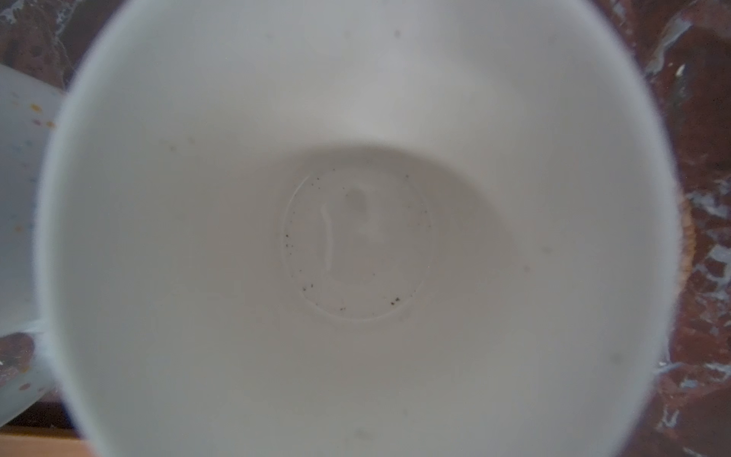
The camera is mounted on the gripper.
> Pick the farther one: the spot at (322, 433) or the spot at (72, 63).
The farther one is the spot at (72, 63).
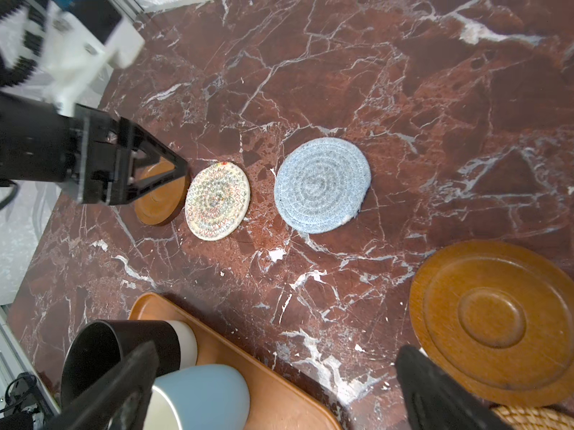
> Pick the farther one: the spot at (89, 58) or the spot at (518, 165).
The farther one is the spot at (518, 165).
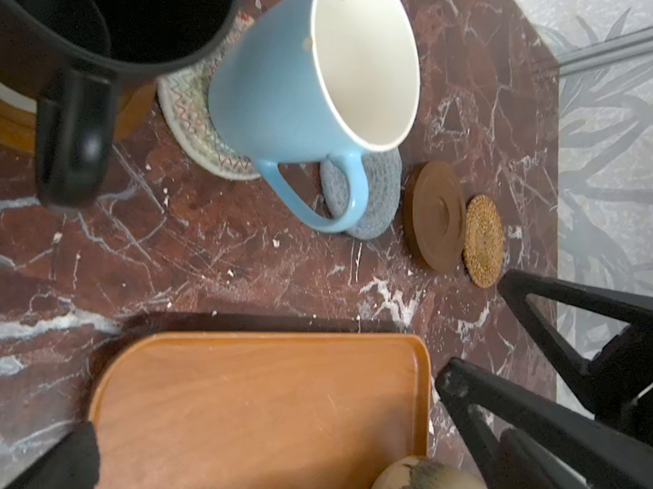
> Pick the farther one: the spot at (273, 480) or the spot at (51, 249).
The farther one is the spot at (273, 480).
